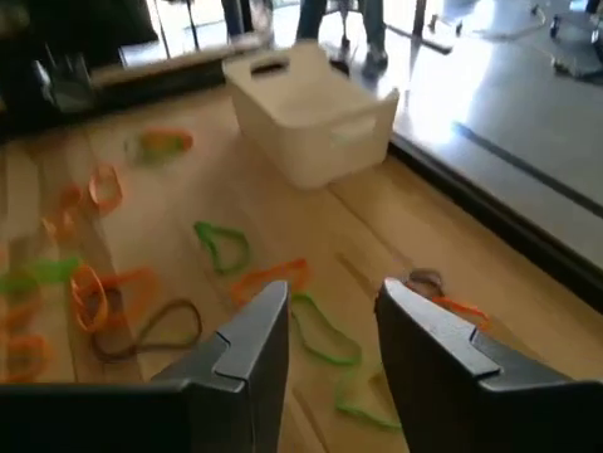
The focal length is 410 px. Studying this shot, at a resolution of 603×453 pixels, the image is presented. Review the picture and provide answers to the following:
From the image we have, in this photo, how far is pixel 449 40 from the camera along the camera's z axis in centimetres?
302.6

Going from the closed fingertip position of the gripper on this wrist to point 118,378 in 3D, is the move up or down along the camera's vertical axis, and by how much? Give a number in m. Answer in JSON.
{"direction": "down", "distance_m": 0.088}

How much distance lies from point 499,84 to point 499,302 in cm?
260.8

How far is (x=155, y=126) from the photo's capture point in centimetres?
55.5

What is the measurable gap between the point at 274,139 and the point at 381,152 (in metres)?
0.121

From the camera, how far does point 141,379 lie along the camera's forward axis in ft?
0.930

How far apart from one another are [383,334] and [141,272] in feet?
0.999

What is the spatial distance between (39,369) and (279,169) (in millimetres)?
281

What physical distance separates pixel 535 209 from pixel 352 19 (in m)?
1.751

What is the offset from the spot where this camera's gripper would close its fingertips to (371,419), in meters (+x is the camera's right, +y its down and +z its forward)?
(0.034, 0.104, 0.149)

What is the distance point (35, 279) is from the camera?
354mm

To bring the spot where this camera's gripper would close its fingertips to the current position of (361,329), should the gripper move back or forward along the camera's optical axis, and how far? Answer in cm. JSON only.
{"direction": "forward", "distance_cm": 19.8}

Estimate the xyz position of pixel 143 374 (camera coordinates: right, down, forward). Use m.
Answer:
(-0.112, 0.105, 0.287)

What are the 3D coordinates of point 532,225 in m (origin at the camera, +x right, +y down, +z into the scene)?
(0.200, -0.001, 0.353)

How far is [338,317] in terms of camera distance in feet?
1.036

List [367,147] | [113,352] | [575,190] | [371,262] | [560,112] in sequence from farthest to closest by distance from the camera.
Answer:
1. [560,112]
2. [575,190]
3. [367,147]
4. [371,262]
5. [113,352]

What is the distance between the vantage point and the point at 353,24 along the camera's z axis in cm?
268.7

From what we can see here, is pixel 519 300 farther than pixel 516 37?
No

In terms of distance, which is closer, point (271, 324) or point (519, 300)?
point (271, 324)

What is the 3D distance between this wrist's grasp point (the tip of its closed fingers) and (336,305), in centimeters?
22.0

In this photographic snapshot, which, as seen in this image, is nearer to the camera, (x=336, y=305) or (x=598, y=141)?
(x=336, y=305)

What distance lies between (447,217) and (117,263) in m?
0.312

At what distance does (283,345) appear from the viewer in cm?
8.5

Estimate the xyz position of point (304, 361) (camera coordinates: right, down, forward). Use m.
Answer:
(0.002, 0.096, 0.289)

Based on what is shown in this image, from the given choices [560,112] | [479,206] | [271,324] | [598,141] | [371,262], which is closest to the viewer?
[271,324]

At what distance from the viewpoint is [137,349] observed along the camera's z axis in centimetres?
30.1

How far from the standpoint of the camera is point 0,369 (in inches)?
11.50
